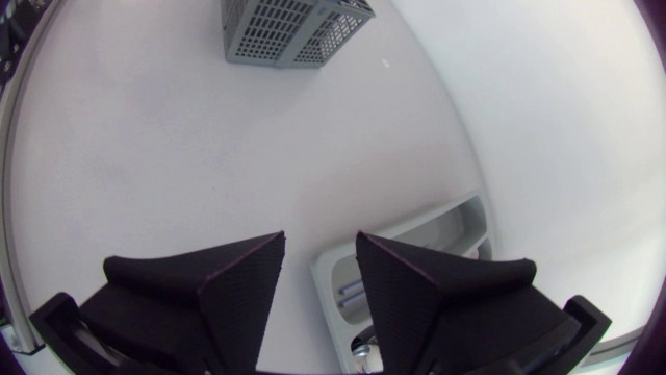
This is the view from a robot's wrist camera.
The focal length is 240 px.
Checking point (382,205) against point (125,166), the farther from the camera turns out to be point (382,205).
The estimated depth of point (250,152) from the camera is 22.9 cm.
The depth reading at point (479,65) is 49.3 cm.
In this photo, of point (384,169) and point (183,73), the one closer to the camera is point (183,73).
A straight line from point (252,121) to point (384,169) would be 19.0 cm long.
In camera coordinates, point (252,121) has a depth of 24.0 cm.
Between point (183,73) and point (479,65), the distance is 67.3 cm.
